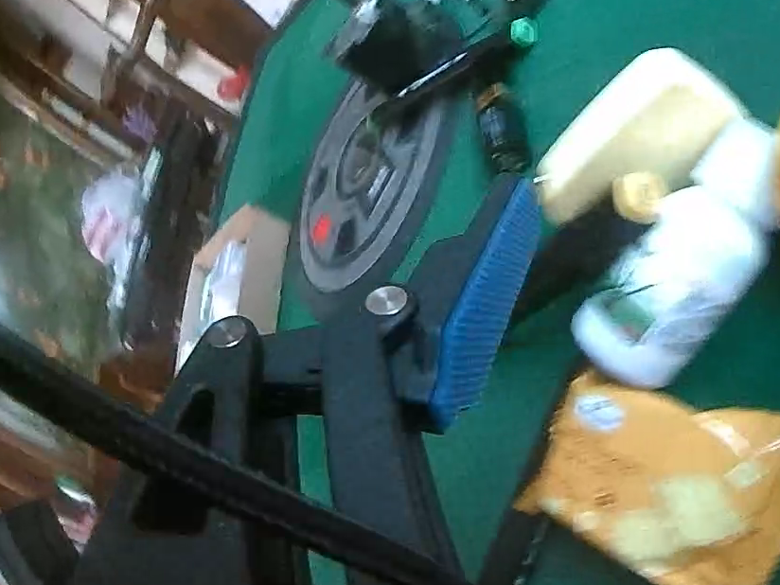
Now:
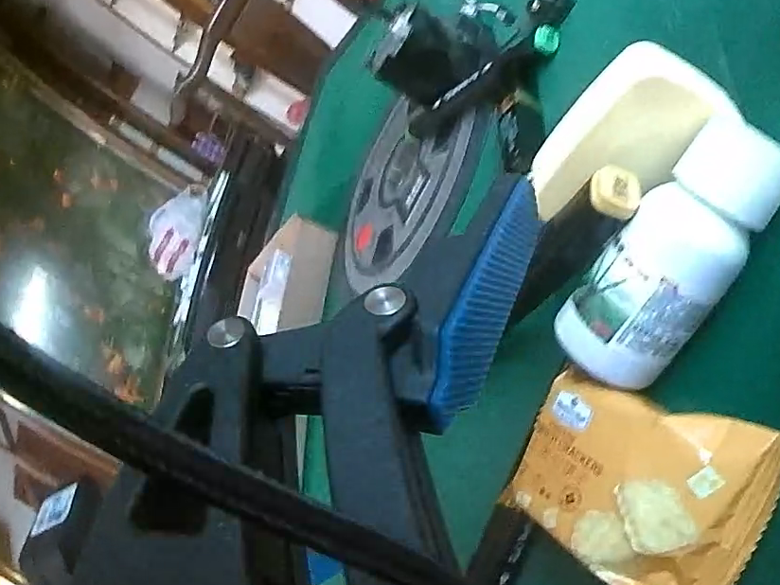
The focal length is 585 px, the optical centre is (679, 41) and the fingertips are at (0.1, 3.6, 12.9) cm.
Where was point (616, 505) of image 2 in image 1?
[657, 502]
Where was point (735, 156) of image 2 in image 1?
[754, 160]
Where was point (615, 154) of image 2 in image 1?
[636, 159]
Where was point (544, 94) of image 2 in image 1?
[521, 87]
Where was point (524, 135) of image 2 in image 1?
[509, 131]
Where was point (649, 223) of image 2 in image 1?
[673, 228]
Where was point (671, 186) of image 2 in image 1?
[692, 190]
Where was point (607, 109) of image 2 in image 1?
[628, 115]
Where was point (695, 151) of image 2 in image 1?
[714, 156]
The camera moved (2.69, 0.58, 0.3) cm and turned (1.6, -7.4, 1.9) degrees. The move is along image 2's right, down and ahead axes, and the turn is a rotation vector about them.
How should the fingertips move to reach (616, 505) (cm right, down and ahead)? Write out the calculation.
In image 1: (657, 502)
Lens distortion: too large to triangulate
Depth ≈ 10.2 cm
Right of the camera ≈ -1.4 cm
Down from the camera ≈ 10.6 cm
From the fingertips = (right, down, depth) − fingertips = (-1.4, 10.6, 10.2) − (0.1, 3.6, 12.9) = (-1.5, 7.0, -2.7) cm
Between the fingers? no
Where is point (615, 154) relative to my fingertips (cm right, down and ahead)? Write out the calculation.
In image 1: (636, 159)
Lens distortion: small
Corrected for the turn = (636, 159) rotated by (-1.6, 7.4, -1.9) degrees = (716, 176)
Parallax in x = 716 − 615 = 101 px
Pixels from centre = 716 − 679 = 37 px
Depth = (focal length × move right − pixels from centre × move ahead) / parallax = (585 × 2.69 − 37 × 0.3) / 101 = (1573.65 − 11.1) / 101 = 1562.55 / 101 = 15.5 cm
Right of the camera = (x − centre x) × depth / focal length = (615 − 679) × 15.5 / 585 = -1.7 cm
Down from the camera = (y − centre y) × depth / focal length = (154 − 41) × 15.5 / 585 = 3.0 cm
From the fingertips = (right, down, depth) − fingertips = (-1.7, 3.0, 15.5) − (0.1, 3.6, 12.9) = (-1.8, -0.6, 2.6) cm
Between the fingers? no
